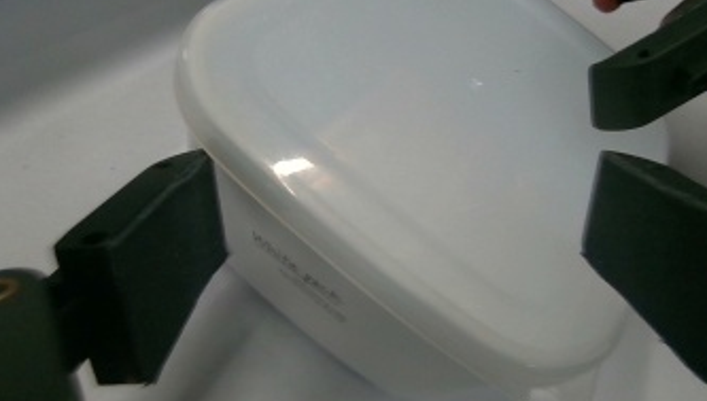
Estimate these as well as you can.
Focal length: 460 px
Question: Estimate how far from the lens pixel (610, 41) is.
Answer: 29.4 cm

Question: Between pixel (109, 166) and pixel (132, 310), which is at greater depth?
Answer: Pixel (109, 166)

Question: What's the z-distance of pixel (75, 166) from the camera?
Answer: 14.1 cm

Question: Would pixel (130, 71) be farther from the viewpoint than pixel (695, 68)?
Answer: Yes

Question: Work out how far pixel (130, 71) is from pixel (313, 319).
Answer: 11.1 cm

